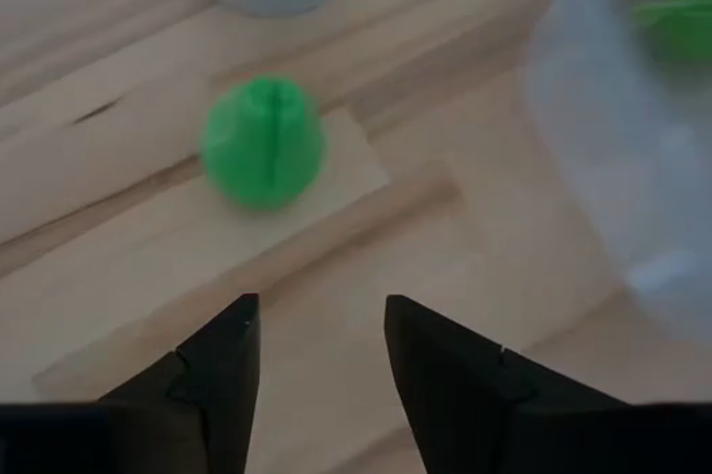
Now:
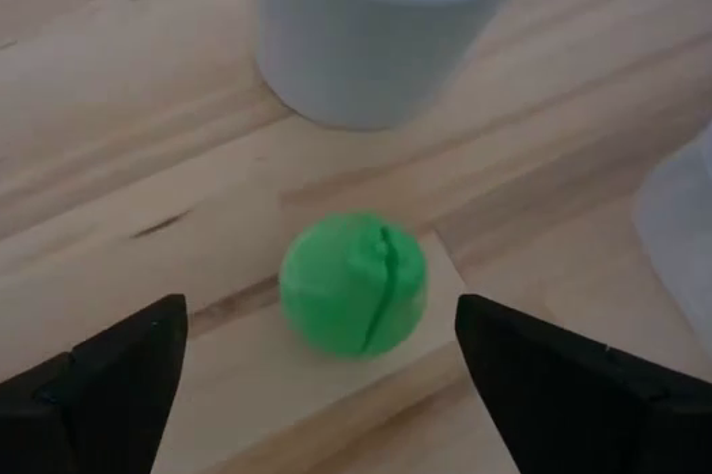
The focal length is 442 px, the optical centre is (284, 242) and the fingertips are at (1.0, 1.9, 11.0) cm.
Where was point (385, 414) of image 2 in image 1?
[301, 262]
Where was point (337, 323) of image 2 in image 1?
[243, 168]
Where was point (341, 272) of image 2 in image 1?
[238, 119]
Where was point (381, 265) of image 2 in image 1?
[266, 105]
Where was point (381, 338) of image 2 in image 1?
[284, 176]
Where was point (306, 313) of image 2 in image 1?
[221, 168]
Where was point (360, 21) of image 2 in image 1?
out of view
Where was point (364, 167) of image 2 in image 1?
[281, 51]
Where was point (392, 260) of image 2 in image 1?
[275, 99]
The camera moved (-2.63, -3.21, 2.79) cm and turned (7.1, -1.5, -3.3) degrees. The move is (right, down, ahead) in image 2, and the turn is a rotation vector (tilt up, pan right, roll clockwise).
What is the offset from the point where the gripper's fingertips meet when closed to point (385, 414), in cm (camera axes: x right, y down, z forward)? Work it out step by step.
In image 1: (301, 262)
Lens distortion: small
With the camera's turn undone = (301, 262) rotated by (-7.1, 1.5, 3.3) degrees = (310, 319)
Parallax in y = 319 - 414 = -95 px
Pixels from centre = 319 - 242 = 77 px
Depth = (focal length · move down - pixels from centre · move ahead) / parallax = (442 · (-3.21) - 77 · 2.79) / (-95) = (-1418.82 - 214.83) / (-95) = -1633.65 / (-95) = 17.2 cm
Right of the camera = (x - centre x) · depth / focal length = (385 - 284) · 17.2 / 442 = 3.9 cm
Down from the camera = (y - centre y) · depth / focal length = (414 - 242) · 17.2 / 442 = 6.7 cm
Offset = (right, down, depth) - fingertips = (3.9, 6.7, 17.2) - (1.0, 1.9, 11.0) = (2.9, 4.8, 6.2) cm
Between the fingers? no
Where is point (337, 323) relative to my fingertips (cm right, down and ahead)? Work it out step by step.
In image 1: (243, 168)
Lens distortion: small
With the camera's turn undone = (243, 168) rotated by (-7.1, 1.5, 3.3) degrees = (258, 222)
Parallax in y = 222 - 323 = -101 px
Pixels from centre = 222 - 242 = -20 px
Depth = (focal length · move down - pixels from centre · move ahead) / parallax = (442 · (-3.21) - (-20) · 2.79) / (-101) = (-1418.82 - (-55.8)) / (-101) = -1363.02 / (-101) = 13.5 cm
Right of the camera = (x - centre x) · depth / focal length = (337 - 284) · 13.5 / 442 = 1.6 cm
Down from the camera = (y - centre y) · depth / focal length = (323 - 242) · 13.5 / 442 = 2.5 cm
Offset = (right, down, depth) - fingertips = (1.6, 2.5, 13.5) - (1.0, 1.9, 11.0) = (0.6, 0.6, 2.5) cm
Between the fingers? no
